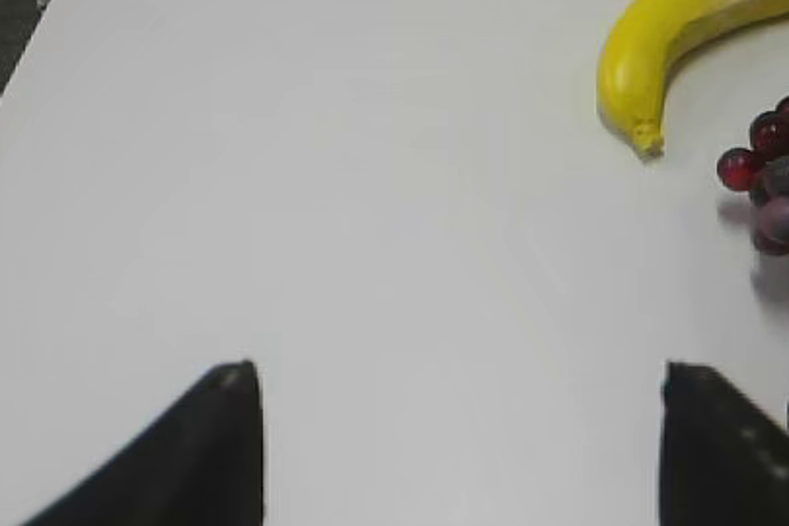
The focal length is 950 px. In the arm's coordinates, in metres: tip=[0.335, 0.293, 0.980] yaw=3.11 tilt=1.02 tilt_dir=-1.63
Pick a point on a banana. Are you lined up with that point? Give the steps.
Banana: pixel (649, 43)
Spot straight below the gripper: below the picture
Offset right in the picture: about 0.106 m
Offset up in the picture: about 0.286 m
Picture right, in the arm's axes = (cos(yaw), sin(yaw)) = (cos(3.11), sin(3.11)) = (-1.000, 0.032)
Picture up, in the arm's axes = (-sin(yaw), cos(yaw)) = (-0.032, -1.000)
Move = offset right * picture right + offset up * picture up = 0.106 * (-1.000, 0.032) + 0.286 * (-0.032, -1.000) = (-0.115, -0.283) m
Target = tip + move = (0.335, 0.293) + (-0.115, -0.283) = (0.220, 0.010) m
Length of the move = sqrt((-0.115)^2 + (-0.283)^2) = 0.305 m
Lined up (within 0.02 m)? 0.305 >= 0.02, so no
